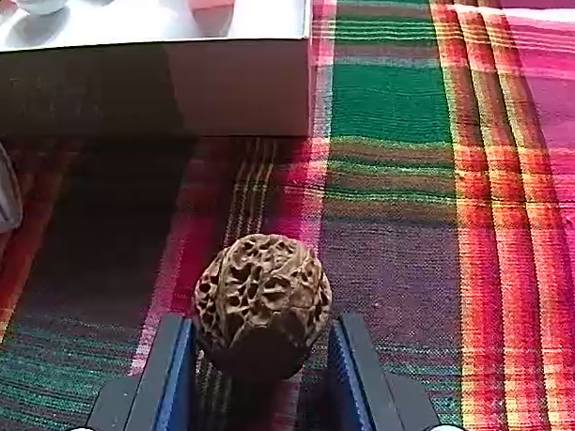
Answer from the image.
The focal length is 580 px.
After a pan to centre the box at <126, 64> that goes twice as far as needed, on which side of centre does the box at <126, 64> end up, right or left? Right
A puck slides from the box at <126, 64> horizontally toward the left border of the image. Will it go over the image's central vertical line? No
